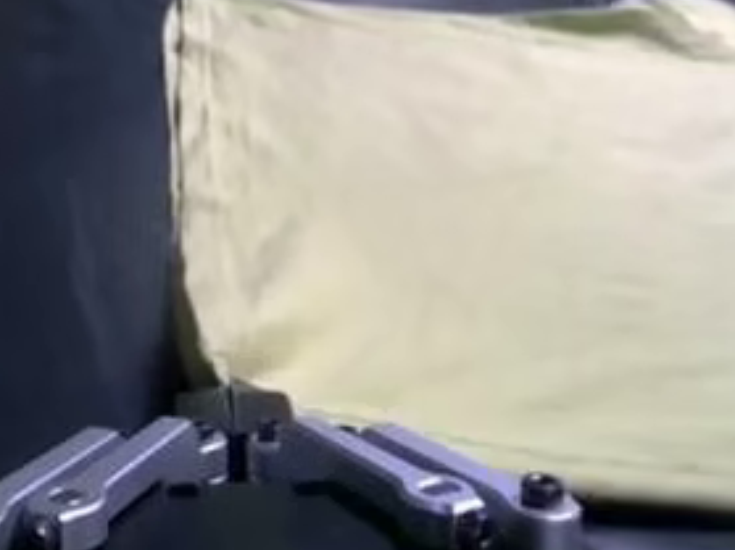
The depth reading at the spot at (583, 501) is 26.5 cm.
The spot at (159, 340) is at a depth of 29.8 cm.
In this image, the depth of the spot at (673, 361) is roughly 33.5 cm.
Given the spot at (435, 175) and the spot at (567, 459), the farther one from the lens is the spot at (435, 175).
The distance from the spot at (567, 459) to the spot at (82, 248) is 19.1 cm.
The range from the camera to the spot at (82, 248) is 33.4 cm.
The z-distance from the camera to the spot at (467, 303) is 34.8 cm.
